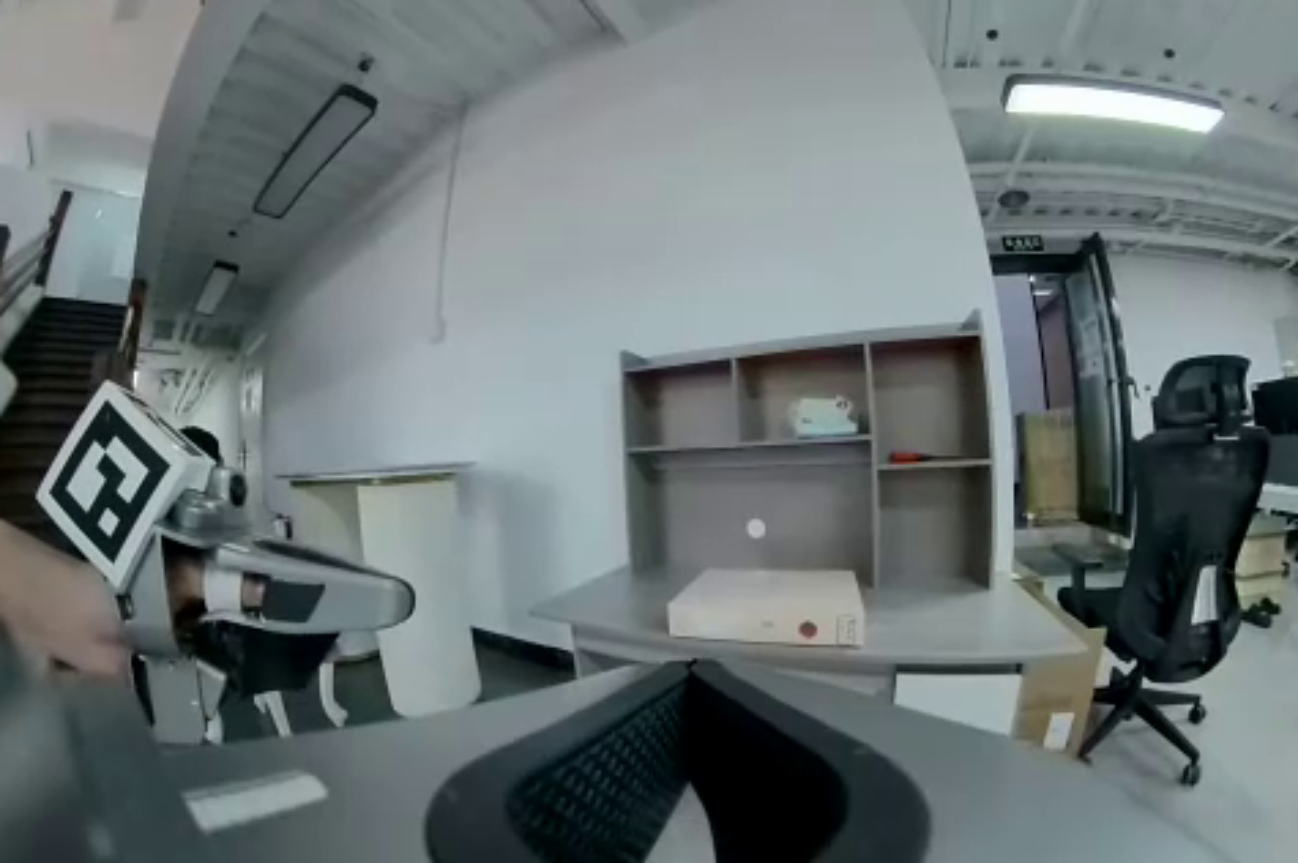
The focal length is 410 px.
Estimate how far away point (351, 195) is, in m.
1.990
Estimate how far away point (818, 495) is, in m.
1.016
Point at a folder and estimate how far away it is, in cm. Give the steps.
Position in the image: (766, 607)
Edge pixels: (668, 604), (864, 610)
Apparent size = sqrt((864 - 668)^2 + (610 - 604)^2) = 196 px
Actual size: about 32.3 cm
Distance = focal length * actual size / apparent size = 410 * 32.3 / 196 = 67.6 cm
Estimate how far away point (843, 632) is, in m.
0.594
